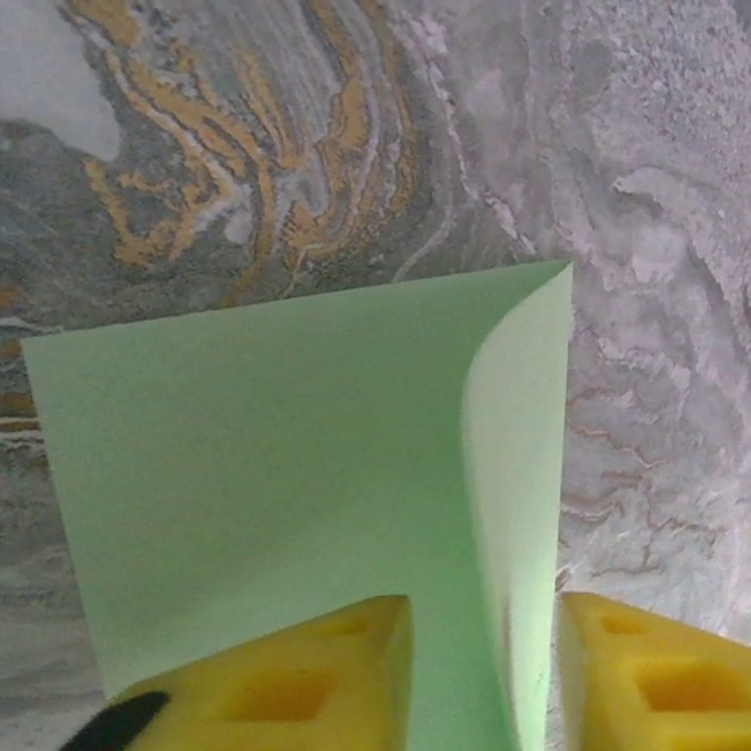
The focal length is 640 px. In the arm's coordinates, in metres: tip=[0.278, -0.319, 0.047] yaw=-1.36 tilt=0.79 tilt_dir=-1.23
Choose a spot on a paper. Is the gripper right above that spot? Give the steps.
Paper: at (305, 470)
Spot straight below the gripper: (370, 551)
Gap right in the image ~ -0.009 m
Gap up in the image ~ 0.018 m
Image right, in the arm's axes = (cos(yaw), sin(yaw)) = (cos(-1.36), sin(-1.36)) = (0.209, -0.978)
Image up, in the arm's axes = (-sin(yaw), cos(yaw)) = (0.978, 0.209)
Move = gap right * image right + gap up * image up = -0.009 * (0.209, -0.978) + 0.018 * (0.978, 0.209) = (0.016, 0.013) m
Goal = tip + move = (0.278, -0.319) + (0.016, 0.013) = (0.294, -0.306) m
Distance to move = sqrt(0.016**2 + 0.013**2) = 0.021 m
Lined up (within 0.02 m)? 0.021 >= 0.02, so no
